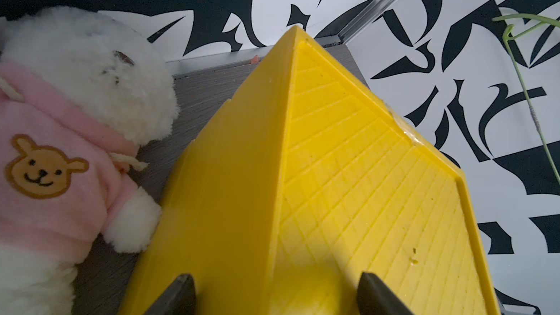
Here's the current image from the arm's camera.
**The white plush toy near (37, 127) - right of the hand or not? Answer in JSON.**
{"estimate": false}

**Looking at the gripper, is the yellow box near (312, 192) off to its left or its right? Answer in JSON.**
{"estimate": "right"}

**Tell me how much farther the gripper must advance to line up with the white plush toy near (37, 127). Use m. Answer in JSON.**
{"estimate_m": 0.080}

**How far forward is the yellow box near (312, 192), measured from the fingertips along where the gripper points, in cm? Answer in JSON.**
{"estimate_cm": 2.4}

